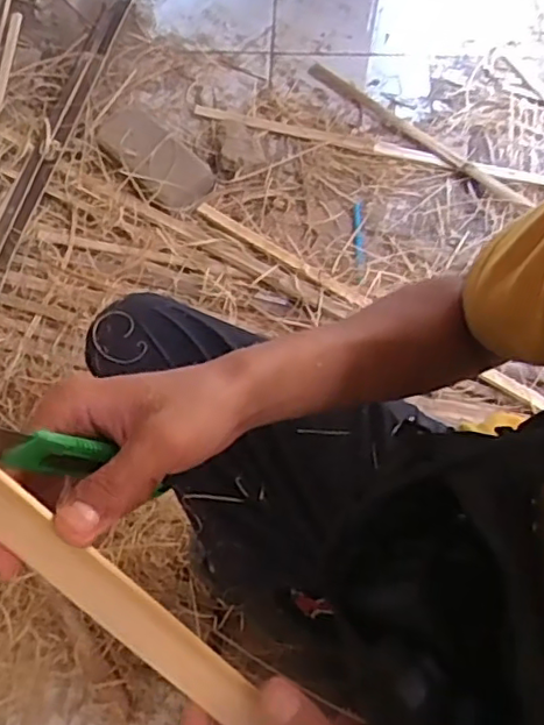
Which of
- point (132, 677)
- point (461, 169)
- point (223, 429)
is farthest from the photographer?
point (461, 169)

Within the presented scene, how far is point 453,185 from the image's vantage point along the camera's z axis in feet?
3.902

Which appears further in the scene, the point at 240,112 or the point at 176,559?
the point at 240,112

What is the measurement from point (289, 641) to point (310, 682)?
52 millimetres

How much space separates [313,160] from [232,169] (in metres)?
0.146

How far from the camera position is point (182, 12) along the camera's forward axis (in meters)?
1.346

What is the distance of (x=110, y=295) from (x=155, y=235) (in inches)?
5.13

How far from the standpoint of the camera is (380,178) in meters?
1.193

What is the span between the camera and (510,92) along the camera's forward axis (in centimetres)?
128.5

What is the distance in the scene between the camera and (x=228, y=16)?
4.412 feet

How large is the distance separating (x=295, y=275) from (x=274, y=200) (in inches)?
6.24

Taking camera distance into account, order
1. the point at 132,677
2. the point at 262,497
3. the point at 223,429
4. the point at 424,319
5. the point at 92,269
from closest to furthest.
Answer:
1. the point at 223,429
2. the point at 424,319
3. the point at 262,497
4. the point at 132,677
5. the point at 92,269

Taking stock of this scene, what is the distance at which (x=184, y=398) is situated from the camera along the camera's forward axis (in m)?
0.348

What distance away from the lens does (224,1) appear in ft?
4.460

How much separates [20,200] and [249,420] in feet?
2.923

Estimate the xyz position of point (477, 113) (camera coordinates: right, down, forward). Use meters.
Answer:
(0.368, -0.451, 1.265)

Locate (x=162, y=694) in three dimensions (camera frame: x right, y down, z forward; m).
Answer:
(-0.145, 0.435, 0.903)

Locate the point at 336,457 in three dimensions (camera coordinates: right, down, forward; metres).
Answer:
(0.059, 0.088, 0.647)

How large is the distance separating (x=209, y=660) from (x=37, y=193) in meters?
0.995

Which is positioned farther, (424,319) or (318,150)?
(318,150)

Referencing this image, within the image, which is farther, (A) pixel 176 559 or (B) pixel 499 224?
(B) pixel 499 224

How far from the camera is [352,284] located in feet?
3.574

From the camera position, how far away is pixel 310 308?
107.5 cm
